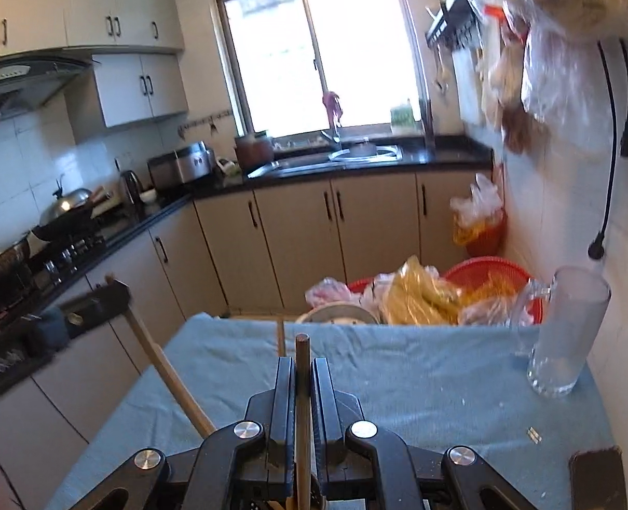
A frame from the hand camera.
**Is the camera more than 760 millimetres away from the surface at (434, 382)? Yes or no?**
No

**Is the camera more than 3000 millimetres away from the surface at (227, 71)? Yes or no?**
No

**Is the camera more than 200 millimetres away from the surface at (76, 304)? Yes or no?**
No

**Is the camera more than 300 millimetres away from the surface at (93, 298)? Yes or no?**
No

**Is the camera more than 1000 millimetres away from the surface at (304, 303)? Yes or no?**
Yes

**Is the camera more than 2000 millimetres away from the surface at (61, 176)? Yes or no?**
No

